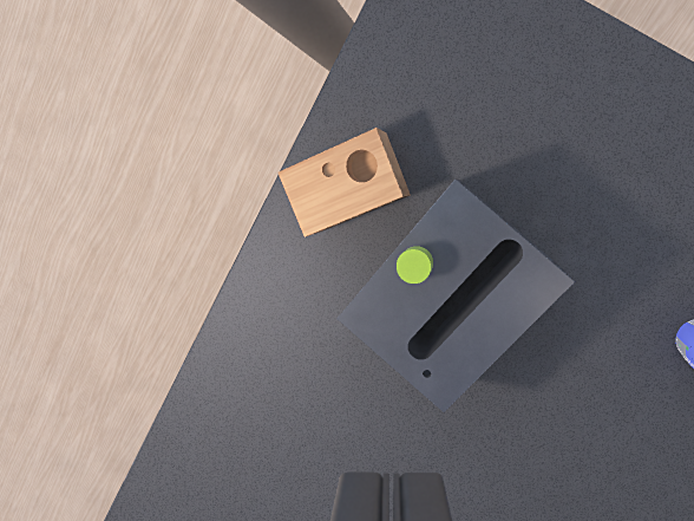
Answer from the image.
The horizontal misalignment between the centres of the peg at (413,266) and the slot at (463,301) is 1.8 inches.
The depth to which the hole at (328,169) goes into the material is 0.2 inches.
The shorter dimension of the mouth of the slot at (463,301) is 0.8 inches.
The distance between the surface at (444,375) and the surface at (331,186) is 7.2 inches.
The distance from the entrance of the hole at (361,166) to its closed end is 0.7 inches.
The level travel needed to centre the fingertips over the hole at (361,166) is 4.5 inches.
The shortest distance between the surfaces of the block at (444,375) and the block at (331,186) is 1.0 inches.
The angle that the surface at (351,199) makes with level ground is 0 deg.
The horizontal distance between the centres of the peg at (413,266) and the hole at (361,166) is 3.6 inches.
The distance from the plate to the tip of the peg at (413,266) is 0.7 inches.
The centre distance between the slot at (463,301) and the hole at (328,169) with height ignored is 6.1 inches.
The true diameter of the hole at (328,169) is 0.5 inches.
